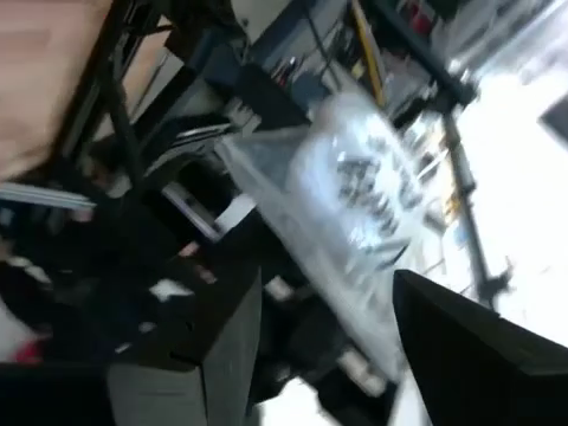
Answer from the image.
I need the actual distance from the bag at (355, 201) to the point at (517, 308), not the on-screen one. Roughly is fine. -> 2477mm.
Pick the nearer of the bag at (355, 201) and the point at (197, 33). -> The bag at (355, 201).
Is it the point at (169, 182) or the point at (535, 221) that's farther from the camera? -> The point at (535, 221).
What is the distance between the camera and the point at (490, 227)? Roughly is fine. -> 2778mm.
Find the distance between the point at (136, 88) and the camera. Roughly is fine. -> 719mm.
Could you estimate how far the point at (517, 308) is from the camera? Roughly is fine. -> 2151mm.
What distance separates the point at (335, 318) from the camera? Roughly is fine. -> 195mm.
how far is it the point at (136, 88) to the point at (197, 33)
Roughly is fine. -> 283mm.
